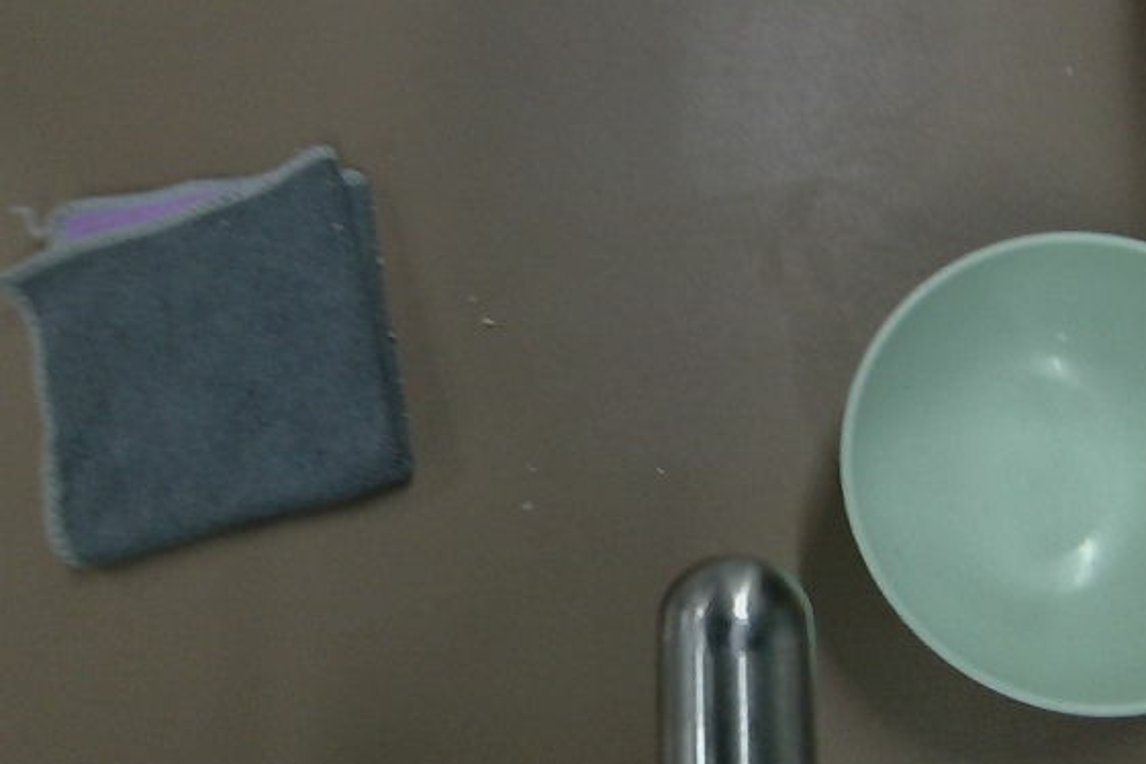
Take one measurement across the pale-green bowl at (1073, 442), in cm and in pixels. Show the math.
Physical size ≈ 13.3 cm
Opposite edges: (1074, 233), (1074, 711)
Apparent size = 711 - 233 = 478 px
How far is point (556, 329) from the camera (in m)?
0.33
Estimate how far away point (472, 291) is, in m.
0.34
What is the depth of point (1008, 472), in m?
0.31
